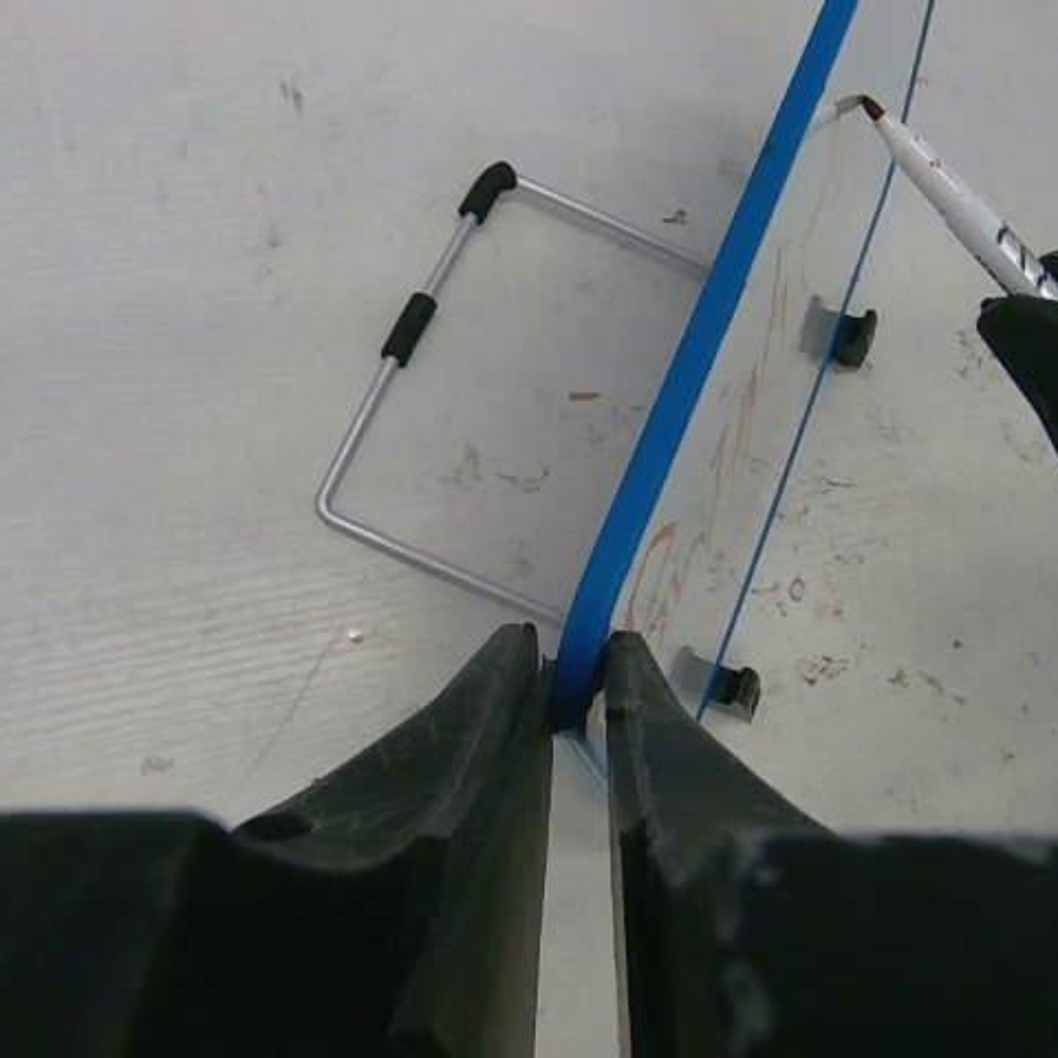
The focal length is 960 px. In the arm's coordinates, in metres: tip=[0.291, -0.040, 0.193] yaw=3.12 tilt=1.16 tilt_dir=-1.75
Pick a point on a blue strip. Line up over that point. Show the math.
Blue strip: at (607, 567)
Where the gripper would land: (572, 649)
Error right in the picture ≈ -0.001 m
Error up in the picture ≈ 0.008 m
Picture right, in the arm's axes = (cos(yaw), sin(yaw)) = (cos(3.12), sin(3.12)) = (-1.000, 0.022)
Picture up, in the arm's axes = (-sin(yaw), cos(yaw)) = (-0.022, -1.000)
Move = error right × picture right + error up × picture up = -0.001 × (-1.000, 0.022) + 0.008 × (-0.022, -1.000) = (0.001, -0.008) m
New position = tip + move = (0.291, -0.040) + (0.001, -0.008) = (0.292, -0.048) m
Distance to move = √(0.001² + (-0.008)²) = 0.008 m
Already lined up (within 0.02 m)? 0.008 < 0.02, so yes
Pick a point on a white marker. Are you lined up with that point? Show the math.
White marker: at (977, 225)
Where the gripper would land: (572, 649)
Error right in the picture ≈ 0.105 m
Error up in the picture ≈ 0.108 m
Picture right, in the arm's axes = (cos(yaw), sin(yaw)) = (cos(3.12), sin(3.12)) = (-1.000, 0.022)
Picture up, in the arm's axes = (-sin(yaw), cos(yaw)) = (-0.022, -1.000)
Move = error right × picture right + error up × picture up = 0.105 × (-1.000, 0.022) + 0.108 × (-0.022, -1.000) = (-0.107, -0.106) m
New position = tip + move = (0.291, -0.040) + (-0.107, -0.106) = (0.184, -0.146) m
Distance to move = √((-0.107)² + (-0.106)²) = 0.151 m
Lined up (within 0.02 m)? 0.151 ≥ 0.02, so no
